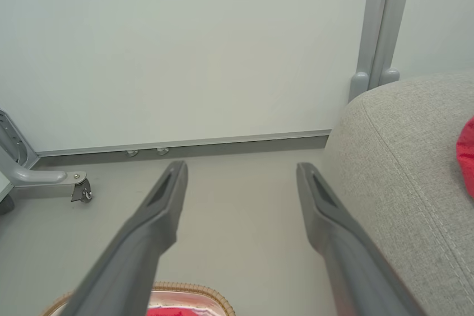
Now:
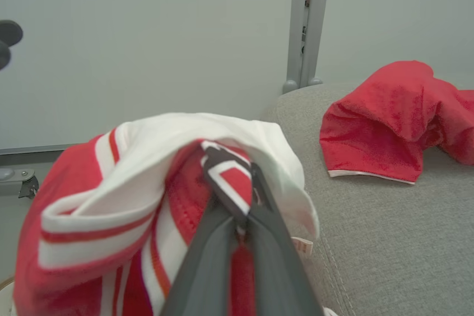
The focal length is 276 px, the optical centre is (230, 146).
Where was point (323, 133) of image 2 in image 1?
[463, 146]
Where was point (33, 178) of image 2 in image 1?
[85, 181]
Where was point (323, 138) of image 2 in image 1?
[462, 153]
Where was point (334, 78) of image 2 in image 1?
[415, 68]
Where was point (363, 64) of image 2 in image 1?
[453, 51]
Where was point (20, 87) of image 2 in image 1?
[70, 88]
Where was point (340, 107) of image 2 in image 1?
out of view
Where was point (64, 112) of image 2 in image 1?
[114, 113]
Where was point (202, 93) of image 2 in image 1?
[258, 90]
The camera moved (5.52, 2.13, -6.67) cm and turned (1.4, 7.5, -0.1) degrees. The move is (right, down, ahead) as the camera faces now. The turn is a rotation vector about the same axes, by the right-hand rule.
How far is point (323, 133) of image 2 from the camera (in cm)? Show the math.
In image 1: (463, 146)
Lens distortion: too large to triangulate
Depth by eye ≈ 31.0 cm
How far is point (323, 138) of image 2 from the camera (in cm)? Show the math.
In image 1: (462, 153)
Lens distortion: too large to triangulate
Depth by eye ≈ 30.7 cm
